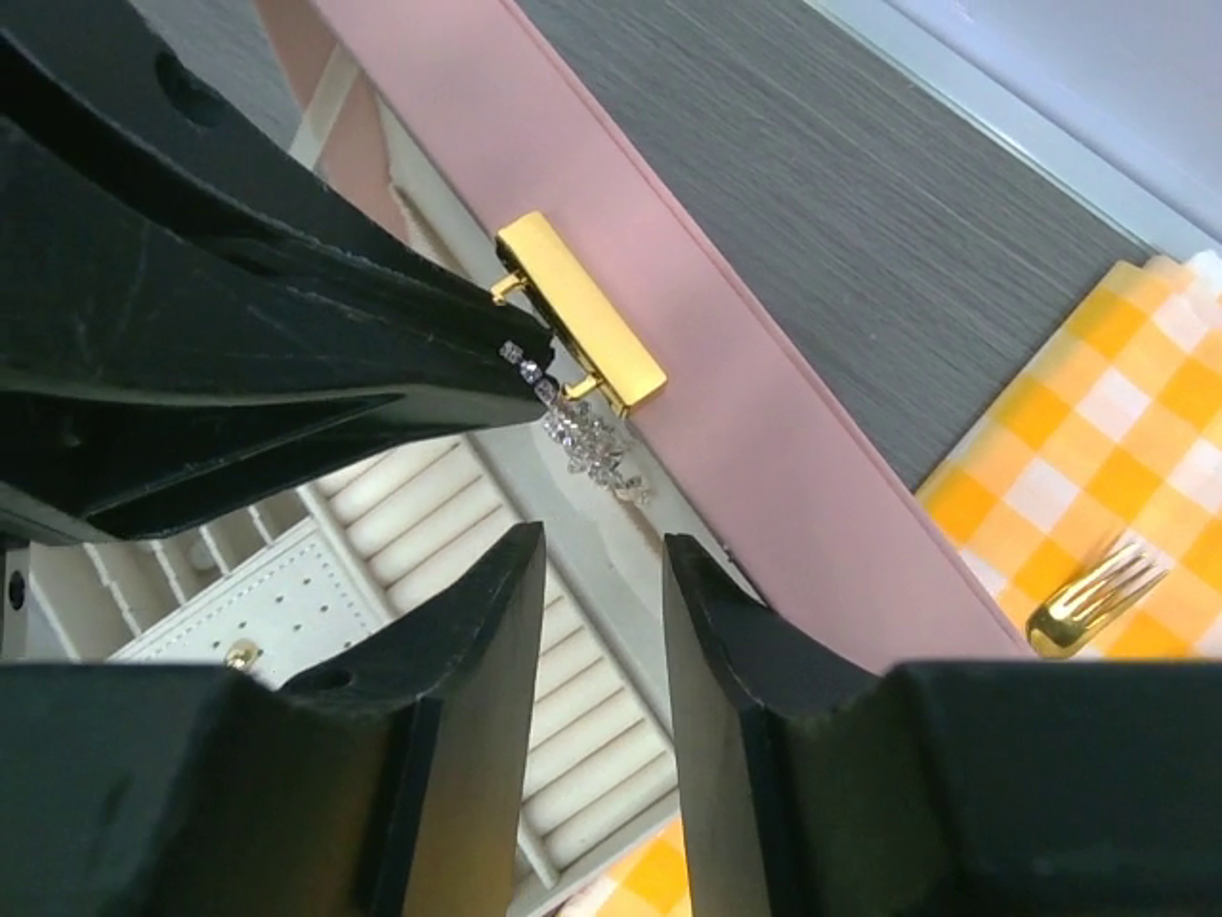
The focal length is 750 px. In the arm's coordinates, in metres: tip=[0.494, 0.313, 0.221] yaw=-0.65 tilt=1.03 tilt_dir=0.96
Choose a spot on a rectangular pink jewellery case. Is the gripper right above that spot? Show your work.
Rectangular pink jewellery case: at (770, 459)
Spot straight below the gripper: (621, 560)
Gap right in the image ~ 0.026 m
Gap up in the image ~ 0.010 m
Image right, in the arm's axes = (cos(yaw), sin(yaw)) = (cos(-0.65), sin(-0.65)) = (0.796, -0.605)
Image up, in the arm's axes = (-sin(yaw), cos(yaw)) = (0.605, 0.796)
Move = gap right * image right + gap up * image up = 0.026 * (0.796, -0.605) + 0.010 * (0.605, 0.796) = (0.027, -0.008) m
Target = tip + move = (0.494, 0.313) + (0.027, -0.008) = (0.521, 0.305) m
Distance to move = sqrt(0.027**2 + (-0.008)**2) = 0.028 m
Lined up (within 0.02 m)? 0.028 >= 0.02, so no
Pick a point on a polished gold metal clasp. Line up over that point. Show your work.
Polished gold metal clasp: at (545, 272)
Spot straight below the gripper: (621, 560)
Gap right in the image ~ -0.005 m
Gap up in the image ~ 0.036 m
Image right, in the arm's axes = (cos(yaw), sin(yaw)) = (cos(-0.65), sin(-0.65)) = (0.796, -0.605)
Image up, in the arm's axes = (-sin(yaw), cos(yaw)) = (0.605, 0.796)
Move = gap right * image right + gap up * image up = -0.005 * (0.796, -0.605) + 0.036 * (0.605, 0.796) = (0.018, 0.032) m
Target = tip + move = (0.494, 0.313) + (0.018, 0.032) = (0.512, 0.345) m
Distance to move = sqrt(0.018**2 + 0.032**2) = 0.037 m
Lined up before moving (within 0.02 m)? 0.037 >= 0.02, so no
